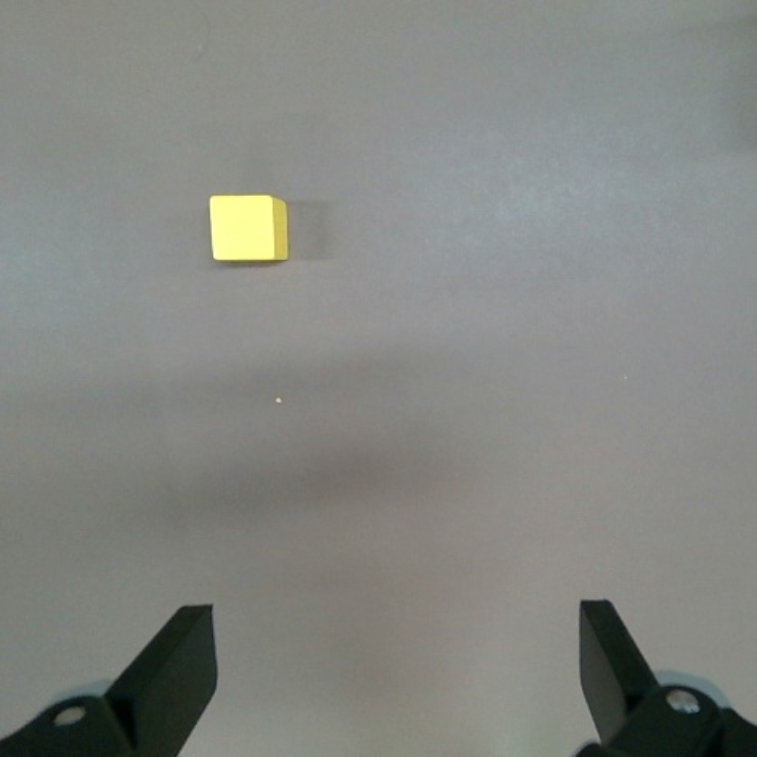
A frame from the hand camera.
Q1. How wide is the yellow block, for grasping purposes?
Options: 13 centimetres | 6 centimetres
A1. 6 centimetres

